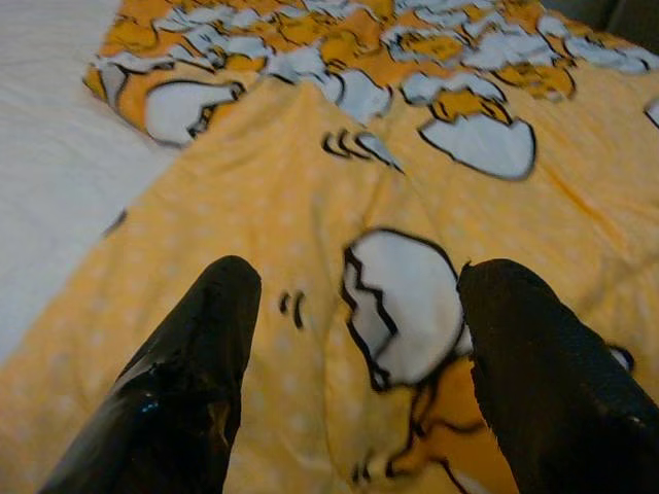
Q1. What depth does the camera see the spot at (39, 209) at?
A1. 39.2 cm

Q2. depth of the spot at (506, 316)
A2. 8.1 cm

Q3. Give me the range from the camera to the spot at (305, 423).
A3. 27.5 cm

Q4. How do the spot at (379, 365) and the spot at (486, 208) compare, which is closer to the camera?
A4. the spot at (379, 365)

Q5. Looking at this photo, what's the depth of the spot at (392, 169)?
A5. 35.6 cm

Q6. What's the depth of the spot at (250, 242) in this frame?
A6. 31.6 cm

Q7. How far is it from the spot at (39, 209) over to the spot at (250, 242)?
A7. 23.0 cm

